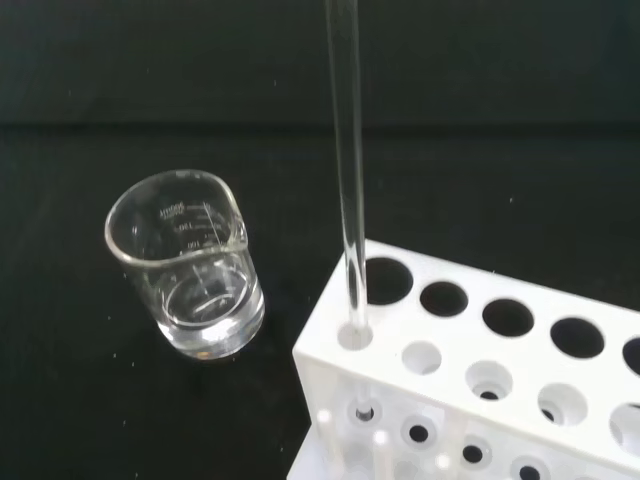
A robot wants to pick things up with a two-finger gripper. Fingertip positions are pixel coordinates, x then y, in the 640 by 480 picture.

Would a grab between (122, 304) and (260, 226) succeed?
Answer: Yes

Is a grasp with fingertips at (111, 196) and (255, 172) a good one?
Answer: No

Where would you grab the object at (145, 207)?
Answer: [[105, 283], [260, 220]]

